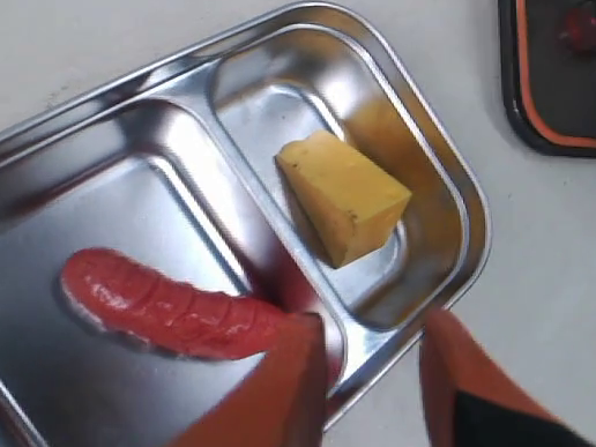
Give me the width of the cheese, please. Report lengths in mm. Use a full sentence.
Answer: Side to side, the width of the cheese is about 44 mm.
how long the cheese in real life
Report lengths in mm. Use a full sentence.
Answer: The longest side of the cheese is approximately 69 mm.
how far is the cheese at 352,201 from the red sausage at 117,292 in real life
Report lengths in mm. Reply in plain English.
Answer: Straight-line distance, the red sausage at 117,292 to the cheese at 352,201: 107 mm.
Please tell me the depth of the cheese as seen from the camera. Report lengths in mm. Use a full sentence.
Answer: The depth at the cheese is 267 mm.
